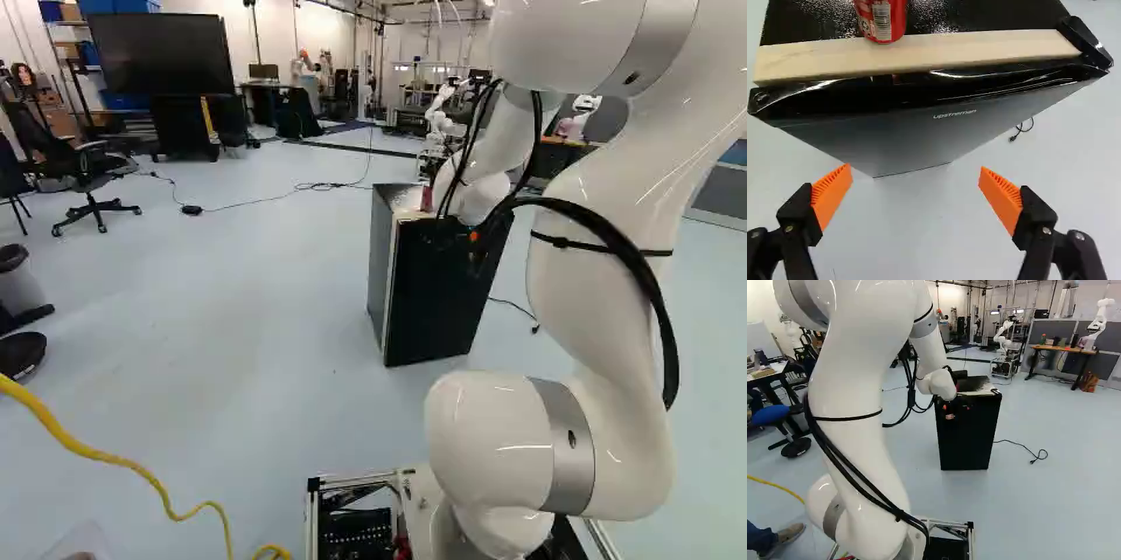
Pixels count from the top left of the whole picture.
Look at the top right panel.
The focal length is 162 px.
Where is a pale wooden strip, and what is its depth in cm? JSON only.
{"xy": [964, 50], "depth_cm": 21.3}
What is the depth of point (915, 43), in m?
0.208
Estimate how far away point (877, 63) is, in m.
0.192
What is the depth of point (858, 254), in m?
0.751
